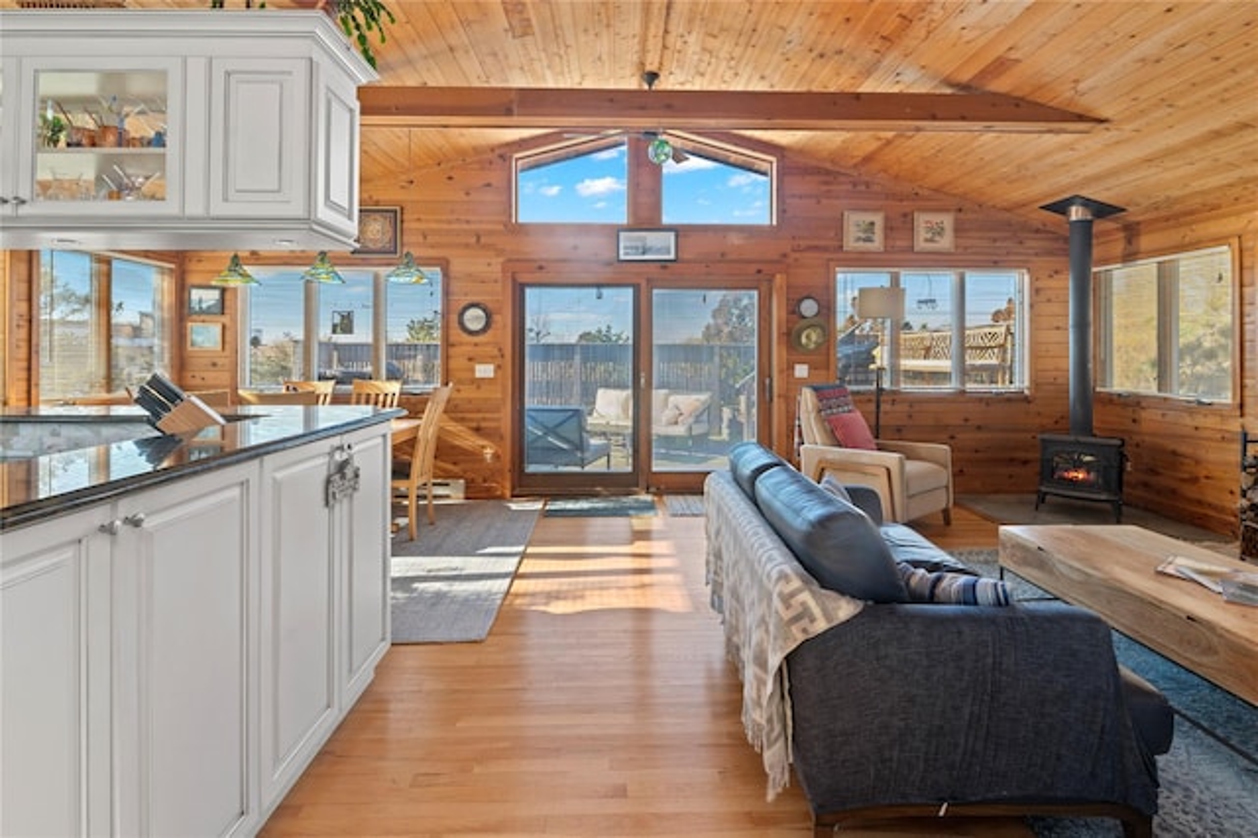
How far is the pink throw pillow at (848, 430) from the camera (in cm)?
526.6
